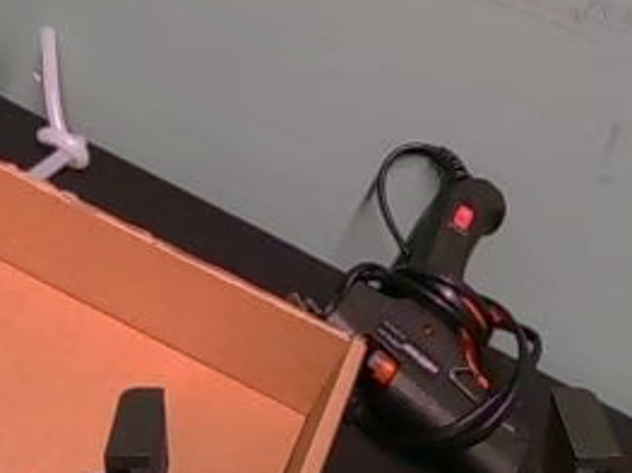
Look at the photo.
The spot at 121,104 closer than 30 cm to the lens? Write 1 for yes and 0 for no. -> 0
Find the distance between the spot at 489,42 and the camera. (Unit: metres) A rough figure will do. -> 0.38 m
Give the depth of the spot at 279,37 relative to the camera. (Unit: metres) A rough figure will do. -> 0.41 m
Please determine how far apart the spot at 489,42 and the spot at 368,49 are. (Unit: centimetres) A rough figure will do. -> 5 cm
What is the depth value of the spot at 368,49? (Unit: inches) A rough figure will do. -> 16 in
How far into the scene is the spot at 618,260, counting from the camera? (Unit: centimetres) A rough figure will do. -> 41 cm
